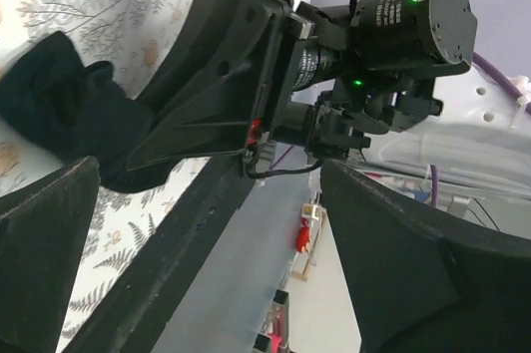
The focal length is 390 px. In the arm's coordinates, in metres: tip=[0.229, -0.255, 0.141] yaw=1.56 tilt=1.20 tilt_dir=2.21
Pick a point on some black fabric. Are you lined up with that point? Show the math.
Black fabric: at (64, 105)
Going straight down, the gripper lands at: (3, 125)
Offset right in the image: about 0.023 m
Offset up in the image: about 0.008 m
Image right, in the arm's axes = (cos(yaw), sin(yaw)) = (cos(1.56), sin(1.56)) = (0.011, 1.000)
Image up, in the arm's axes = (-sin(yaw), cos(yaw)) = (-1.000, 0.011)
Move = offset right * image right + offset up * image up = 0.023 * (0.011, 1.000) + 0.008 * (-1.000, 0.011) = (-0.008, 0.023) m
New position = tip + move = (0.229, -0.255) + (-0.008, 0.023) = (0.221, -0.232) m
Length of the move = sqrt((-0.008)^2 + 0.023^2) = 0.024 m
Lined up (within 0.02 m)? 0.024 >= 0.02, so no
